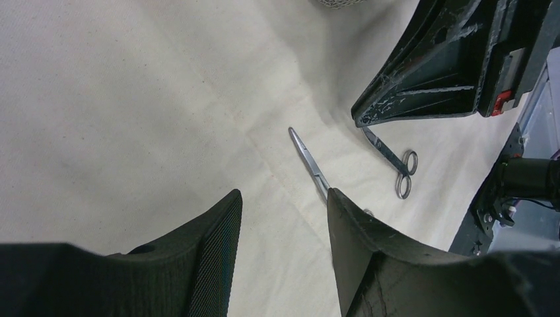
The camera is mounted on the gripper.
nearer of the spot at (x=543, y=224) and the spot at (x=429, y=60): the spot at (x=429, y=60)
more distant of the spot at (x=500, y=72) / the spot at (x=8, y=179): the spot at (x=500, y=72)
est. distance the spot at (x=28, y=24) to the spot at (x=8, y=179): 2.7 inches
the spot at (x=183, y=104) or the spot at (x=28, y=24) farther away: the spot at (x=183, y=104)
